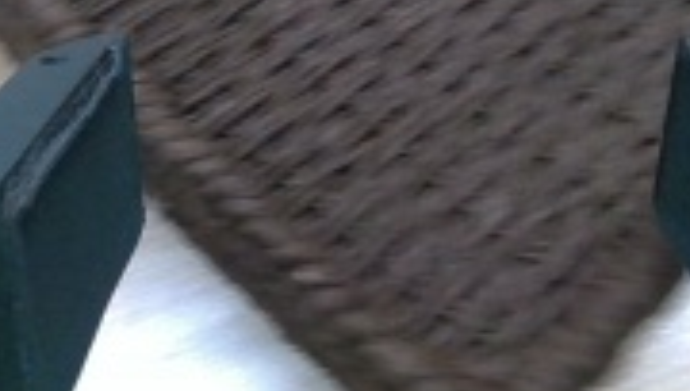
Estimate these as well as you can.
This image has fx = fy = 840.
How far into the scene is the point at (x=619, y=174), counting from the camera, in mm?
Answer:
234 mm.
Compare the depth of the point at (x=13, y=197) and the point at (x=592, y=212). Which is farther?
Answer:
The point at (x=592, y=212).
How far does the point at (x=661, y=40) lie from the point of view of this shot, in mm?
Answer:
247 mm.
What's the distance from my viewpoint to the point at (x=427, y=178), in mm?
Answer:
238 mm.
please estimate depth for the point at (x=235, y=1)
Answer in mm.
Answer:
264 mm.
depth of the point at (x=435, y=44)
Answer in mm.
Answer:
252 mm.
